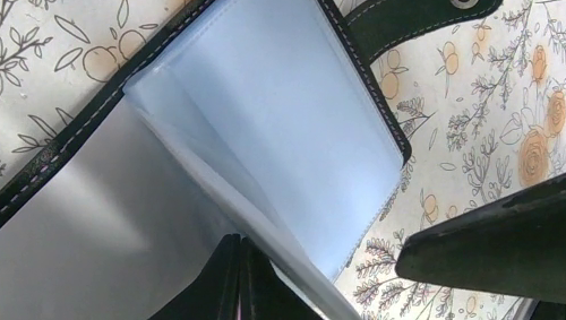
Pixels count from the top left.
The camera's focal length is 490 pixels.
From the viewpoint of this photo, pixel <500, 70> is 0.263 m away.
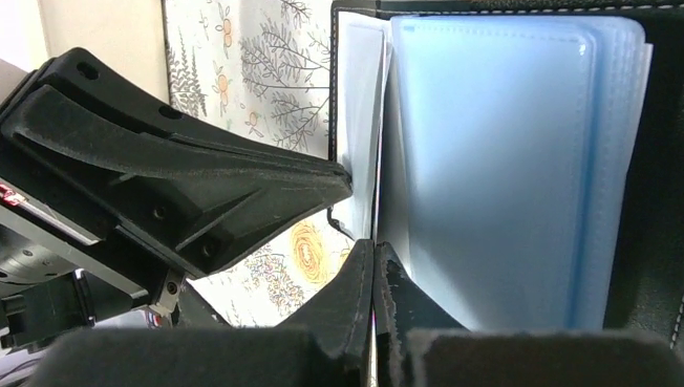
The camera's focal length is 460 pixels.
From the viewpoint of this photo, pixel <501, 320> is 0.134 m away.
